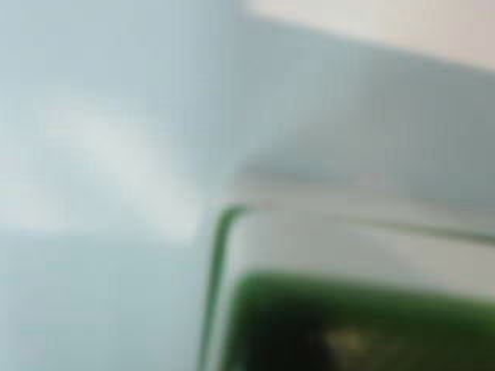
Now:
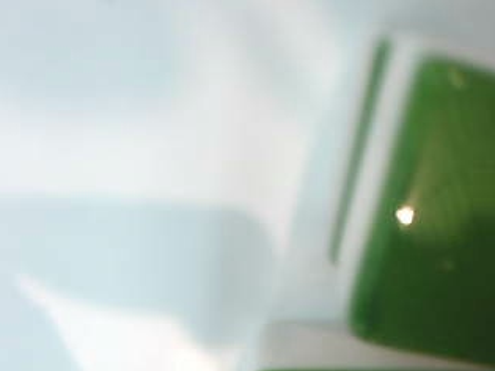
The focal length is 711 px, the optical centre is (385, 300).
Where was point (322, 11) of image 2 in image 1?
[151, 165]
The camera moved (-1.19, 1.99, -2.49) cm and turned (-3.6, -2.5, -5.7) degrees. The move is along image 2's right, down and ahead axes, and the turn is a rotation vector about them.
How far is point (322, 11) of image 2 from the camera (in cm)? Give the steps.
Same point in image 1: (151, 165)
Lens distortion: small
With the camera's turn undone = (151, 165) rotated by (3.6, 2.5, 5.7) degrees = (198, 99)
Disparity in x = 198 - 322 = -124 px
Pixels from centre = 198 - 385 = -187 px
Depth = (focal length * move right - pixels from centre * move ahead) / disparity = (711 * (-1.19) - (-187) * (-2.49)) / (-124) = (-846.09 - 465.63) / (-124) = -1311.72 / (-124) = 10.6 cm
